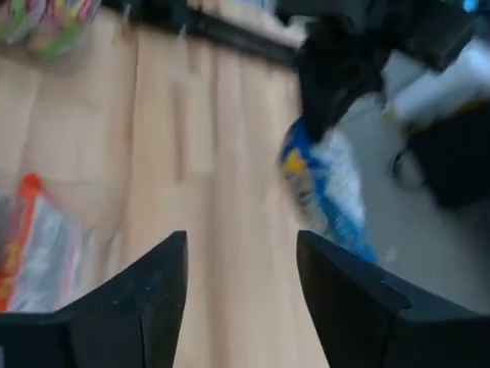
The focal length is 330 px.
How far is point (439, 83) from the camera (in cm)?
229.2
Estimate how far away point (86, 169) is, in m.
0.45
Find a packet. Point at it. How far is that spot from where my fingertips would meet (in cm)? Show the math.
Where the fingertips would meet: at (247, 242), depth ≈ 10.9 cm
Packet: at (30, 287), depth ≈ 28.5 cm
Ahead = object depth − fingertip depth = 28.5 − 10.9 = 17.6 cm
Right of the fingertips ≈ -17.0 cm
Down from the fingertips ≈ 6.9 cm
Straight-line distance = √(ahead² + right² + down²) = √(17.6² + (-17.0)² + 6.9²) = 25.4 cm
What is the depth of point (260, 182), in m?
0.58
